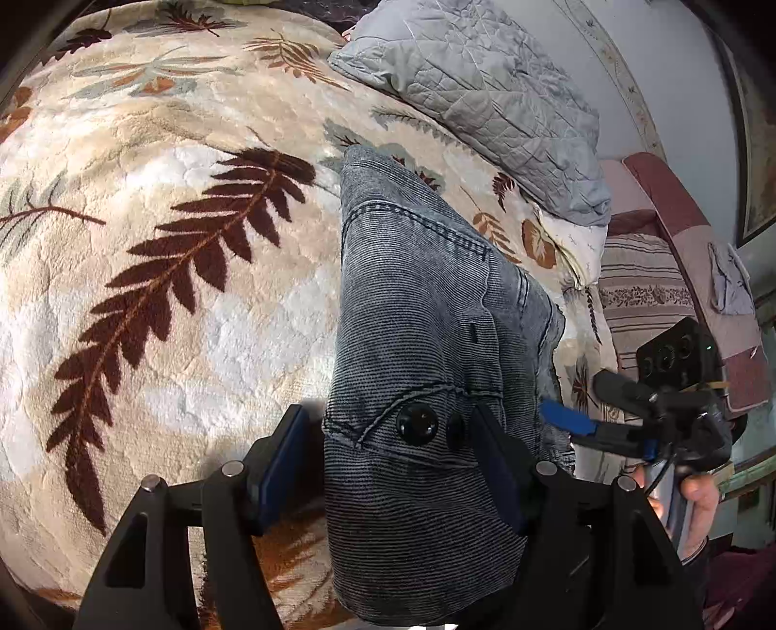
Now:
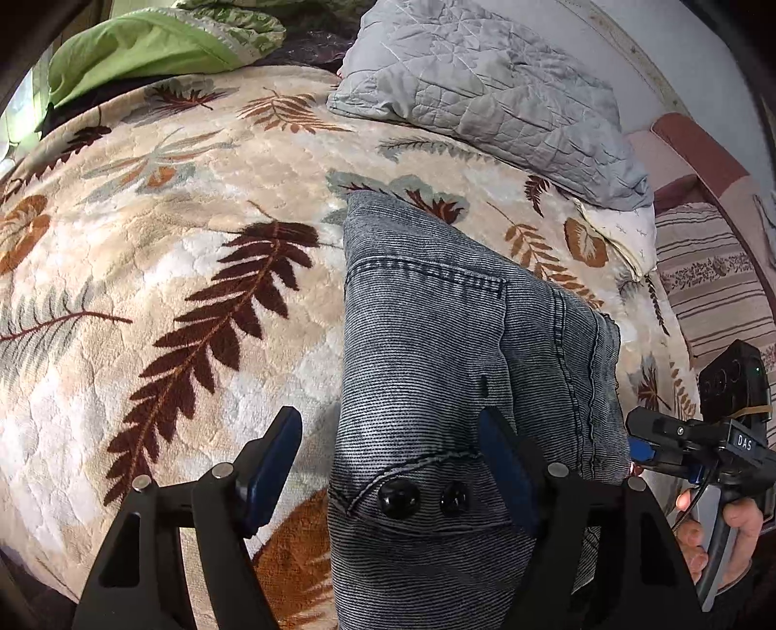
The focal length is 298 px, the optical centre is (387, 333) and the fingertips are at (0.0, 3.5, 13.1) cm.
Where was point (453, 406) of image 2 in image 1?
[449, 345]
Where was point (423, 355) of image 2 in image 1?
[428, 292]
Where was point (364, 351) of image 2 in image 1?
[377, 278]
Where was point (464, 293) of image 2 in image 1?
[456, 250]
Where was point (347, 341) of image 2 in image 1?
[353, 271]
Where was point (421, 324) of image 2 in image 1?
[425, 266]
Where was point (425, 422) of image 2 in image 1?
[435, 351]
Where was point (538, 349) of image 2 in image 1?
[508, 315]
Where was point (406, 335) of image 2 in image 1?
[415, 271]
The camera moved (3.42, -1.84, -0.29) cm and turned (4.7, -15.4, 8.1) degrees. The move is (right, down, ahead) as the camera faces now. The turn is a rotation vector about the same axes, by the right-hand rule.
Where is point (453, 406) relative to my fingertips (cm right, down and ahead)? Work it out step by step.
Same point in image 1: (449, 345)
Lens distortion: small
With the camera's turn undone = (449, 345) rotated by (-4.7, 15.4, -8.1) degrees = (543, 356)
Parallax in x = 543 - 453 = 90 px
Pixels from centre = 543 - 387 = 156 px
Depth = (focal length × move right - pixels from centre × move ahead) / parallax = (298 × 3.42 - 156 × (-0.29)) / 90 = (1019.16 - (-45.24)) / 90 = 1064.4 / 90 = 11.8 cm
Right of the camera = (x - centre x) × depth / focal length = (453 - 387) × 11.8 / 298 = 2.6 cm
Down from the camera = (y - centre y) × depth / focal length = (406 - 333) × 11.8 / 298 = 2.9 cm
Offset = (right, down, depth) - fingertips = (2.6, 2.9, 11.8) - (0.0, 3.5, 13.1) = (2.6, -0.6, -1.3) cm
Is that point where the fingertips would close? maybe
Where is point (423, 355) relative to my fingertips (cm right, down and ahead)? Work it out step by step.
Same point in image 1: (428, 292)
Lens distortion: small
With the camera's turn undone = (428, 292) rotated by (-4.7, 15.4, -8.1) degrees = (509, 303)
Parallax in x = 509 - 423 = 86 px
Pixels from centre = 509 - 387 = 122 px
Depth = (focal length × move right - pixels from centre × move ahead) / parallax = (298 × 3.42 - 122 × (-0.29)) / 86 = (1019.16 - (-35.38)) / 86 = 1054.54 / 86 = 12.3 cm
Right of the camera = (x - centre x) × depth / focal length = (423 - 387) × 12.3 / 298 = 1.5 cm
Down from the camera = (y - centre y) × depth / focal length = (355 - 333) × 12.3 / 298 = 0.9 cm
Offset = (right, down, depth) - fingertips = (1.5, 0.9, 12.3) - (0.0, 3.5, 13.1) = (1.5, -2.6, -0.8) cm
Is that point where the fingertips would close? no
